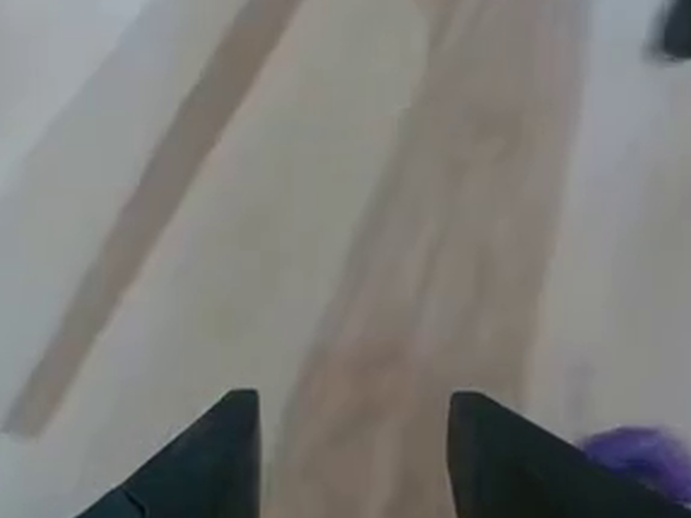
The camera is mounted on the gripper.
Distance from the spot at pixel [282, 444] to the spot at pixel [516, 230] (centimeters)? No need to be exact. 8cm
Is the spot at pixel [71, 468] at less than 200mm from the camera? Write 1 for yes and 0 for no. 1
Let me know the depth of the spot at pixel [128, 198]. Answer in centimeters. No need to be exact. 19cm
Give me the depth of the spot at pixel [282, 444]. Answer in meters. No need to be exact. 0.16m
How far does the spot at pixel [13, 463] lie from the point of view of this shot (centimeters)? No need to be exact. 15cm
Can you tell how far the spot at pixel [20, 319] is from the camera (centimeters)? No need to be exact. 17cm
